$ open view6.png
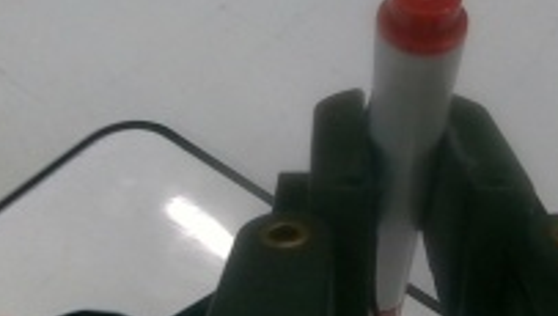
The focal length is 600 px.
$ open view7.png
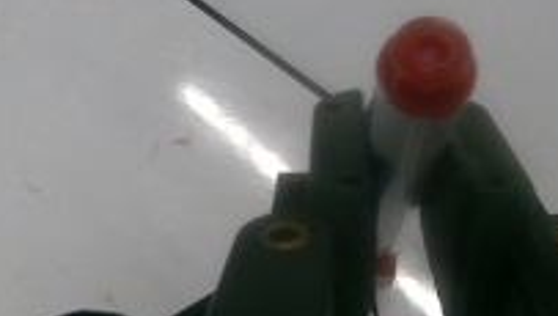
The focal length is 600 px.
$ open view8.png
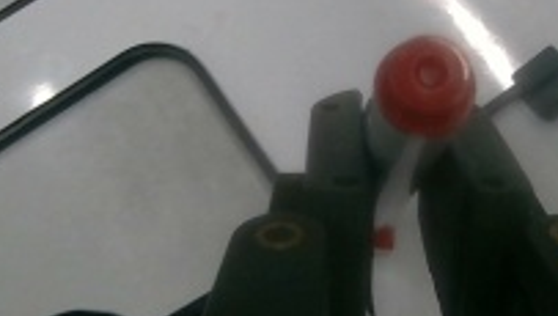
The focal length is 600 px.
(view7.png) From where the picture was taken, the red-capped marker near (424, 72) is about 0.07 m away.
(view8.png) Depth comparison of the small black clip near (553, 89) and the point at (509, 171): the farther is the small black clip near (553, 89).
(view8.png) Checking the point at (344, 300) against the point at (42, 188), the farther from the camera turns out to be the point at (42, 188).
